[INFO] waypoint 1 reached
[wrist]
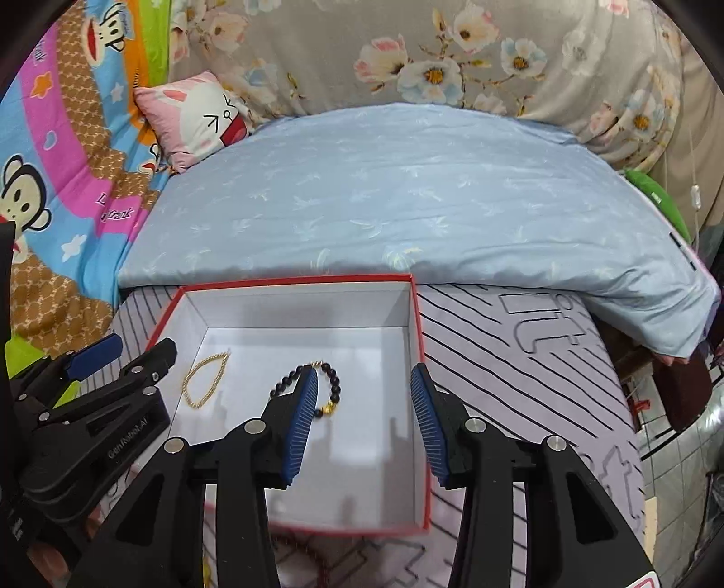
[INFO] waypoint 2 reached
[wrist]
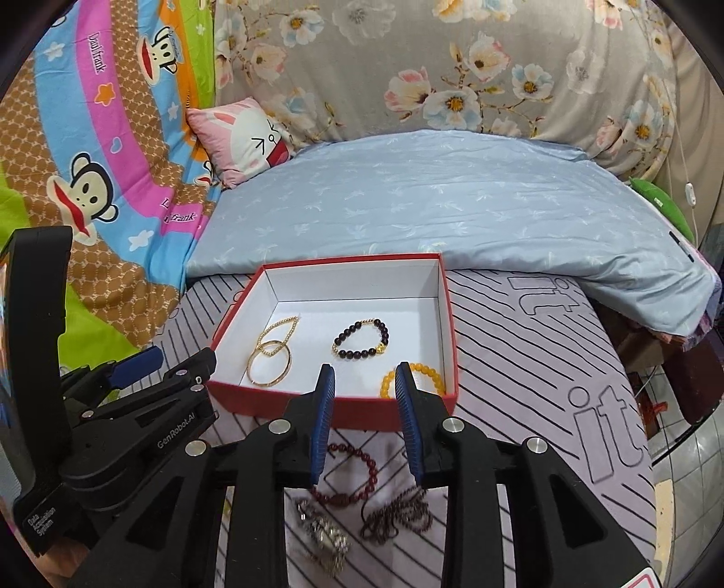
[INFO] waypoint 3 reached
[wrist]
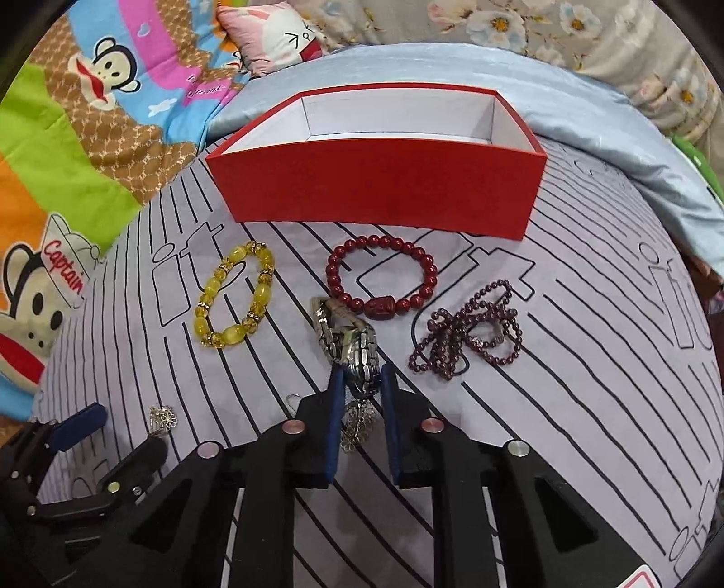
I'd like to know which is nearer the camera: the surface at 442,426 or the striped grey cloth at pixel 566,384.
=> surface at 442,426
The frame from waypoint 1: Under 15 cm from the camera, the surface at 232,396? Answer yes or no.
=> no
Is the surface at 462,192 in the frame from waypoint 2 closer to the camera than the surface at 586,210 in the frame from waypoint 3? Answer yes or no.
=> no
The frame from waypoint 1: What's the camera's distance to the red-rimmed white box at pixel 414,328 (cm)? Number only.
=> 20
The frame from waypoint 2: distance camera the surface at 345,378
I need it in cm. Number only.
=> 28
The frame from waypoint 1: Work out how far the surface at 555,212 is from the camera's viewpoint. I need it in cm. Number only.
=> 35
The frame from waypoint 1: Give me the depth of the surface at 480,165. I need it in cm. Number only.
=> 46
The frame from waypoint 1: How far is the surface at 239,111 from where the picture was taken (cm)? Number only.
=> 75
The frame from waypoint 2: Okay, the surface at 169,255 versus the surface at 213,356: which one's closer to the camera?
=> surface at 213,356
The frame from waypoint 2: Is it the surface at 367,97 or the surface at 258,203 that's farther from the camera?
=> surface at 367,97
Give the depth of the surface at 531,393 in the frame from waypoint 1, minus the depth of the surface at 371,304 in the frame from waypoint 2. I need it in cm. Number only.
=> -15
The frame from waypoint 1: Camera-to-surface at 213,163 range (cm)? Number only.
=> 61
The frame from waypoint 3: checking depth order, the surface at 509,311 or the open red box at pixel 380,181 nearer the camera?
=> surface at 509,311
